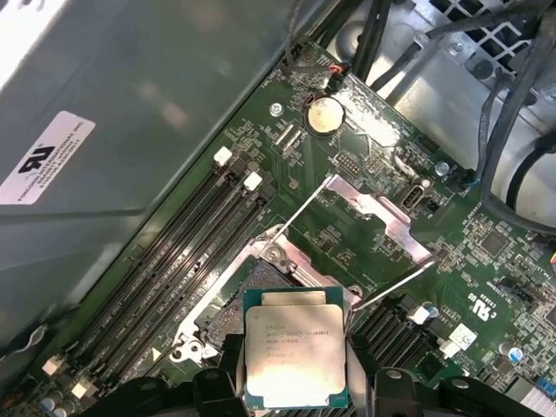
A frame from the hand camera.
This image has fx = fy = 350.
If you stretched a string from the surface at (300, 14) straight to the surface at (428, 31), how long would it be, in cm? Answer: 8.4
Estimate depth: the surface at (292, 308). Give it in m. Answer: 0.153
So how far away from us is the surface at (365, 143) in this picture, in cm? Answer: 20.1
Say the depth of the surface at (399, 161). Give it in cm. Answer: 20.2
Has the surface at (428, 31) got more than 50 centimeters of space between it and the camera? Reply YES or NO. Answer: NO
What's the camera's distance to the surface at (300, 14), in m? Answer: 0.181
